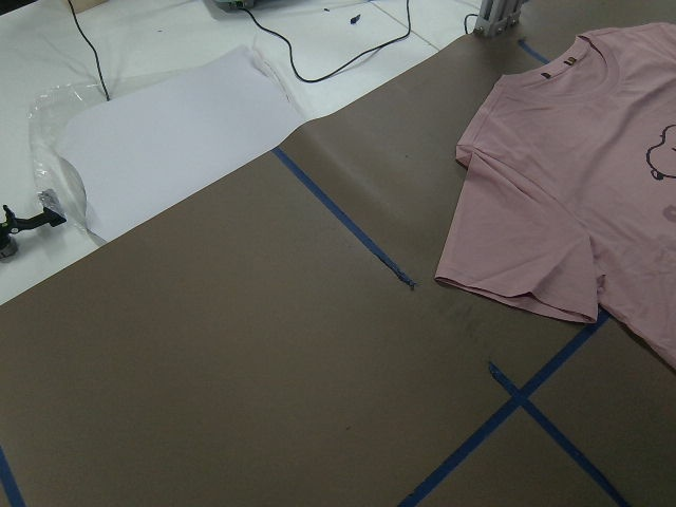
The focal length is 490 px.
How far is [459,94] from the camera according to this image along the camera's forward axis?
26.26 inches

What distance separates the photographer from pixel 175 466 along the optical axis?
16.97 inches

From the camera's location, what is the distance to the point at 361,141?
0.62 meters

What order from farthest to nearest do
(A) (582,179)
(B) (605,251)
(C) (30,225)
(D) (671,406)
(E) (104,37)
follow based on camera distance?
1. (E) (104,37)
2. (C) (30,225)
3. (A) (582,179)
4. (B) (605,251)
5. (D) (671,406)

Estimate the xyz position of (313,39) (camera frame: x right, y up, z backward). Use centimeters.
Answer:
(-4.6, 39.4, -89.3)

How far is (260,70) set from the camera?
2.718 feet

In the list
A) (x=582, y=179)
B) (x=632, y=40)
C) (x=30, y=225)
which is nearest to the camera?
(x=582, y=179)

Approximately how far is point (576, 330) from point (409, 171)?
257 mm

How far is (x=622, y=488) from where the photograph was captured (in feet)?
1.38

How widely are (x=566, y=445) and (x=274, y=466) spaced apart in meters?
0.26

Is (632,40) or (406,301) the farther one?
(632,40)

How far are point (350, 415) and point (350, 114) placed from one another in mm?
387

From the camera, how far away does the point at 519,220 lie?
0.56 meters

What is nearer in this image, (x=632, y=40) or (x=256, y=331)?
(x=256, y=331)

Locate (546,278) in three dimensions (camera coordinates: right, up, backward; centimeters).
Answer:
(22.0, -2.3, -52.1)

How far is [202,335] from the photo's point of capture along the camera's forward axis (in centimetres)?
49.3

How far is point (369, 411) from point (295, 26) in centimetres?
73.8

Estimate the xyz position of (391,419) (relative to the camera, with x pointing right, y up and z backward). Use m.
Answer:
(0.048, -0.150, -0.450)

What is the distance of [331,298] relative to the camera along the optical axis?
1.685 ft

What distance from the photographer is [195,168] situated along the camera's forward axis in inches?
28.77

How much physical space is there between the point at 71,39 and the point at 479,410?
0.93 meters

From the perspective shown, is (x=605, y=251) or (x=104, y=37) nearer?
(x=605, y=251)

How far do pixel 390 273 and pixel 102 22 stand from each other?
779mm
